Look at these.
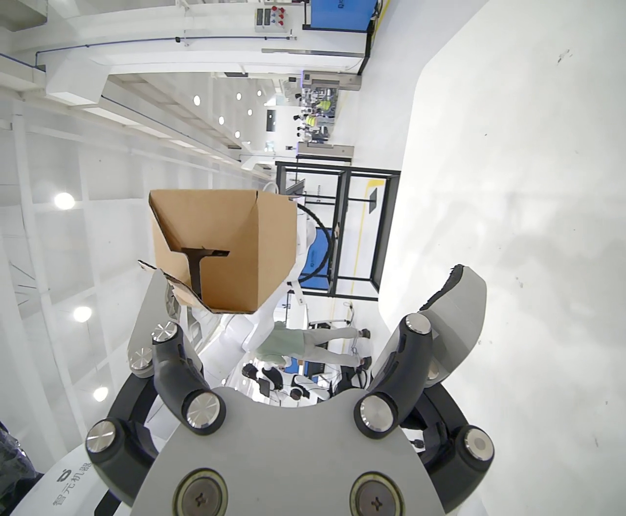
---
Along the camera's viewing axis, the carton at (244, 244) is 0.16m out.
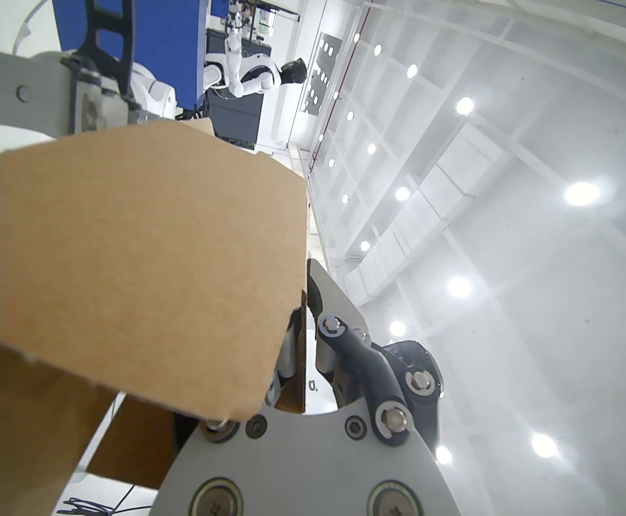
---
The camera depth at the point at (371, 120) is 6.35m.
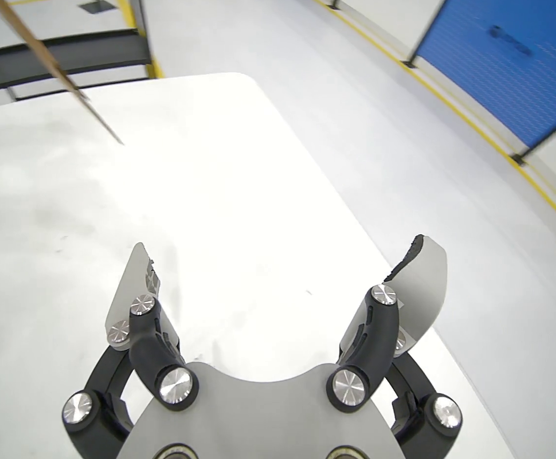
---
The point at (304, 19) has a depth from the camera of 2.47m.
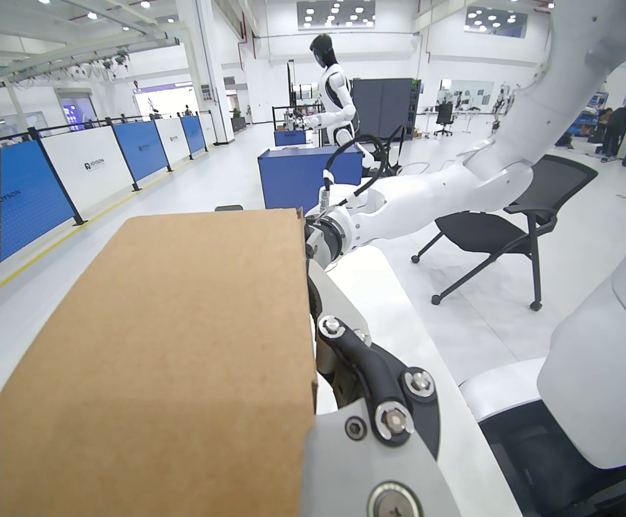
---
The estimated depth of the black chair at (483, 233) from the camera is 1.26m.
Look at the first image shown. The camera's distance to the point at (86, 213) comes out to 3.16m.
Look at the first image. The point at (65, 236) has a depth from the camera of 2.95m.
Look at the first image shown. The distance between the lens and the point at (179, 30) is 2.72m.
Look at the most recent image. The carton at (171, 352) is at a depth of 0.06m.
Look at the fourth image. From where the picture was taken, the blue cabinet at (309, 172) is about 1.40m away.
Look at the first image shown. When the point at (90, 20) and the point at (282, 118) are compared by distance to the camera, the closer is the point at (90, 20).
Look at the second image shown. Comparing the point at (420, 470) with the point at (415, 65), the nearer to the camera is the point at (420, 470).
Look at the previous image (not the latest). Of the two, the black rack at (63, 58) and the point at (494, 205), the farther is the point at (494, 205).
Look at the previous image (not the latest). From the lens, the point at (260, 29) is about 2.17m away.
